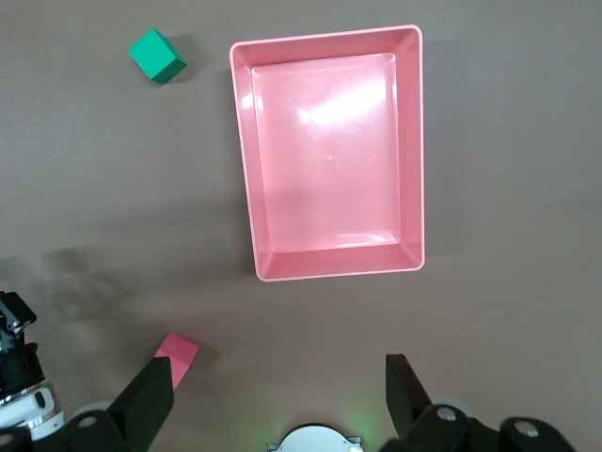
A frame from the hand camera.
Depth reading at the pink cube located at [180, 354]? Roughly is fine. about 628 mm
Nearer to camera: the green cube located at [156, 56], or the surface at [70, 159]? the green cube located at [156, 56]
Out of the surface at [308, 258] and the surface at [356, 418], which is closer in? the surface at [308, 258]
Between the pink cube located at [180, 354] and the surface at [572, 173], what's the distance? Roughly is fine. about 712 mm
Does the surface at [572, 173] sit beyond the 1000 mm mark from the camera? no
